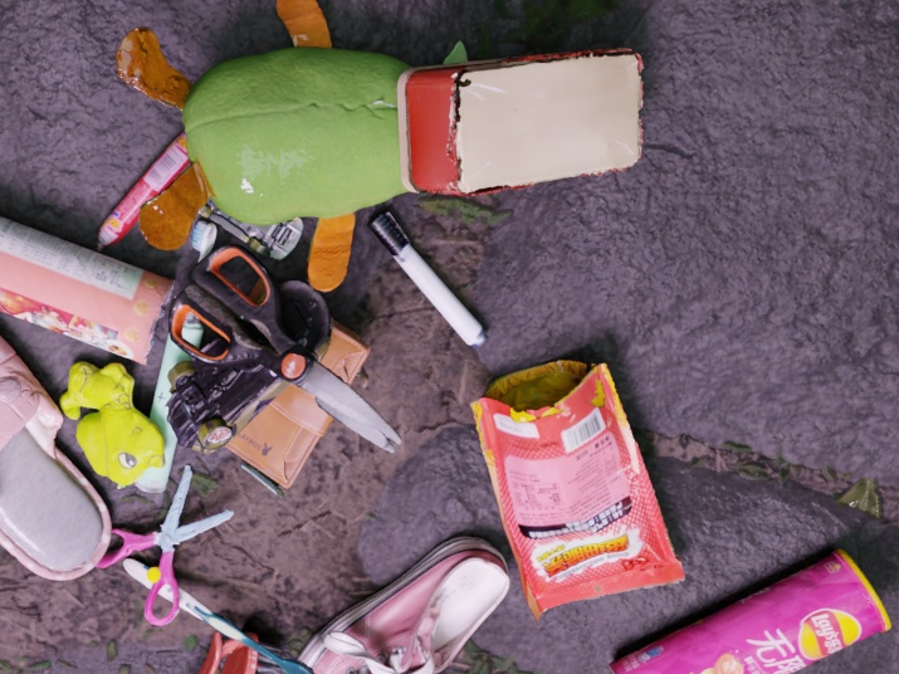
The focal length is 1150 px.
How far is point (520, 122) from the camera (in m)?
0.74
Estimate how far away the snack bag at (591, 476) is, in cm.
91.7
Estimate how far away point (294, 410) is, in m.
0.88
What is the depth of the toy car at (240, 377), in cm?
85.6
